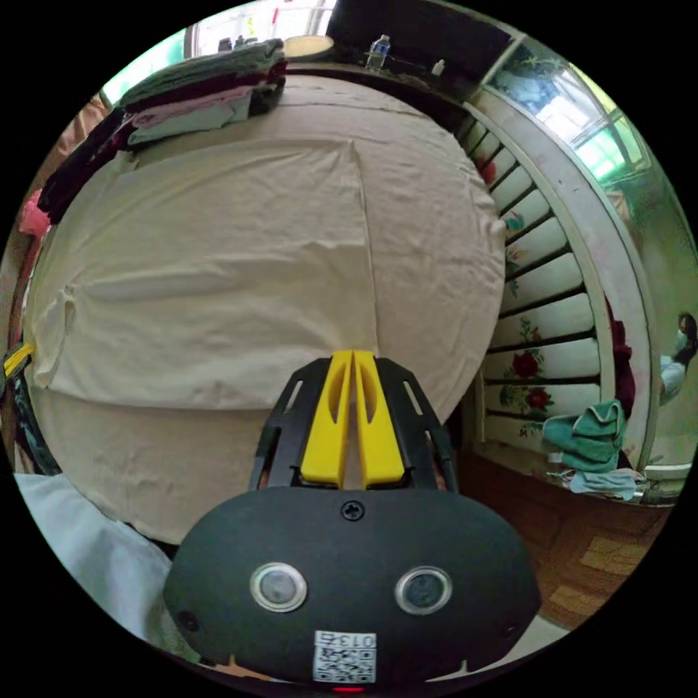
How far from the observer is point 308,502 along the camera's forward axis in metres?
0.046

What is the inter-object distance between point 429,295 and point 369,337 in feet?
0.380

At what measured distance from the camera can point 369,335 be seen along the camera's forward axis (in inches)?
9.62

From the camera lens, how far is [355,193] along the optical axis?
0.872 feet

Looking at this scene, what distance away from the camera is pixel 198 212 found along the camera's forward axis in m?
0.210

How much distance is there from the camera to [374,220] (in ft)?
0.886

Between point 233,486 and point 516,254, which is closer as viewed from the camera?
point 233,486

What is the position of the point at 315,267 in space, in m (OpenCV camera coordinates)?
(-0.044, -0.109, 0.238)

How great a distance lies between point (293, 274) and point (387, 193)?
0.235 metres

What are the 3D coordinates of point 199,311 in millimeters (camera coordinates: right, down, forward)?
(-182, -53, 202)

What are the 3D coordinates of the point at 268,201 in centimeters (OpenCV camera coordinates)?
(-12.1, -22.6, 23.5)

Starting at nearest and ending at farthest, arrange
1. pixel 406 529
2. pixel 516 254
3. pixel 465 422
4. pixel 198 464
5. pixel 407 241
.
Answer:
pixel 406 529, pixel 198 464, pixel 407 241, pixel 516 254, pixel 465 422

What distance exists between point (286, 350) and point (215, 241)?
7.28 inches

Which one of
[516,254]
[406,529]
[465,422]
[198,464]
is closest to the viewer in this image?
[406,529]

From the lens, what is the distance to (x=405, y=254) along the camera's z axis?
274mm

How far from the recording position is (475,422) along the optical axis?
3.450 feet

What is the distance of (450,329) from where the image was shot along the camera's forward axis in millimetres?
276

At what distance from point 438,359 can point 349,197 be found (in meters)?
0.280

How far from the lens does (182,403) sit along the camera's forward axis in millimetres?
188

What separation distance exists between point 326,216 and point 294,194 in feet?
0.226

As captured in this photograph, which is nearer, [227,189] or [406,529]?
[406,529]

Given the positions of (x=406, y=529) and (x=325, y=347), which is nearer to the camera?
(x=406, y=529)

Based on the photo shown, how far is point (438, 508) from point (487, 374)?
116.5 cm
